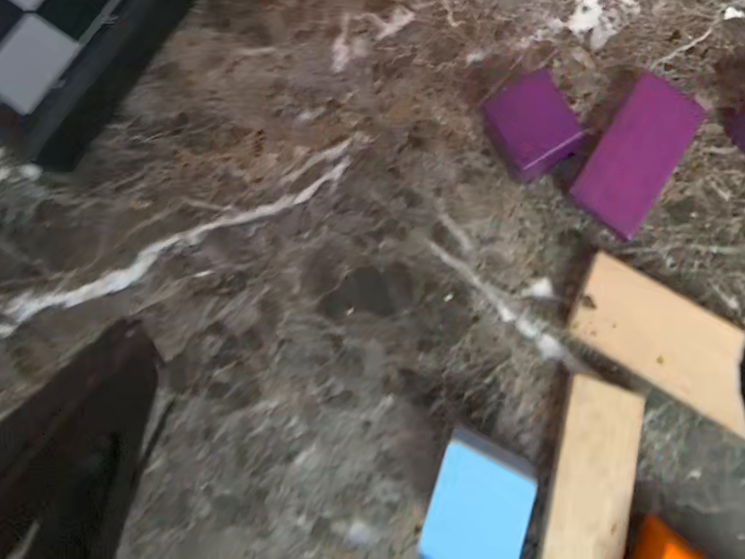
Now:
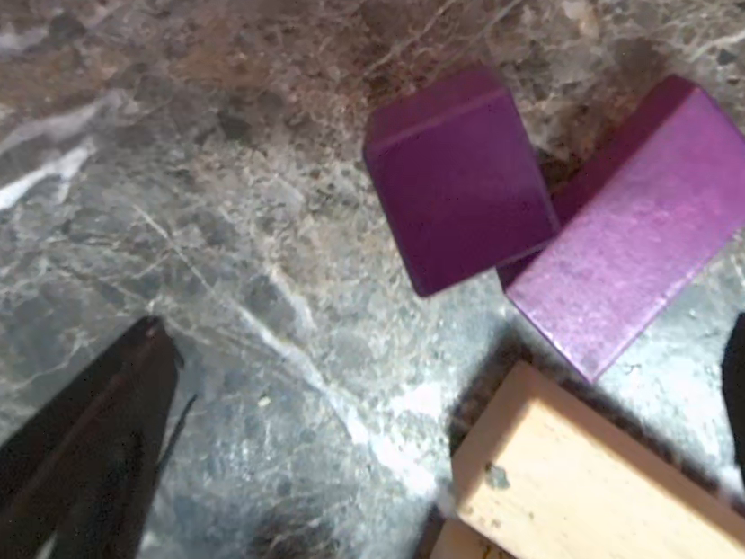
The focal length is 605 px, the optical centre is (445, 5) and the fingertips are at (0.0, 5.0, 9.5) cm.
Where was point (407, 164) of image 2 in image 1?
[501, 119]
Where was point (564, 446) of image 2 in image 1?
[623, 276]
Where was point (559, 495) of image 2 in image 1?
[627, 309]
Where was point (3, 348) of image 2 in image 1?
[304, 280]
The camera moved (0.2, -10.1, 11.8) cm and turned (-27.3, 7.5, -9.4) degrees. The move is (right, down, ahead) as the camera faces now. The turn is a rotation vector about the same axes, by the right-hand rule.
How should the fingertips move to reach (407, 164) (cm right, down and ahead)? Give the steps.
Same point in image 1: (501, 119)
Lens distortion: small
Without the rotation = (501, 119) rotated by (27.3, -7.5, 9.4) degrees = (426, -173)
Parallax in y = -173 - 164 = -337 px
Pixels from centre = -173 - 5 = -178 px
Depth = (focal length × move down - pixels from centre × move ahead) / parallax = (605 × (-10.1) - (-178) × 11.8) / (-337) = (-6110.5 - (-2100.4)) / (-337) = -4010.1 / (-337) = 11.9 cm
Right of the camera ≈ -0.7 cm
Down from the camera ≈ 2.9 cm
From the fingertips = (right, down, depth) - fingertips = (-0.7, 2.9, 11.9) - (0.0, 5.0, 9.5) = (-0.7, -2.1, 2.4) cm
Between the fingers? no
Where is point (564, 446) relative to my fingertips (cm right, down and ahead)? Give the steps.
Same point in image 1: (623, 276)
Lens distortion: small
Without the rotation = (623, 276) rotated by (27.3, -7.5, 9.4) degrees = (508, -14)
Parallax in y = -14 - 446 = -460 px
Pixels from centre = -14 - 5 = -19 px
Depth = (focal length × move down - pixels from centre × move ahead) / parallax = (605 × (-10.1) - (-19) × 11.8) / (-460) = (-6110.5 - (-224.2)) / (-460) = -5886.3 / (-460) = 12.8 cm
Right of the camera ≈ 2.5 cm
Down from the camera ≈ 8.8 cm
From the fingertips = (right, down, depth) - fingertips = (2.5, 8.8, 12.8) - (0.0, 5.0, 9.5) = (2.5, 3.8, 3.3) cm
Between the fingers? no
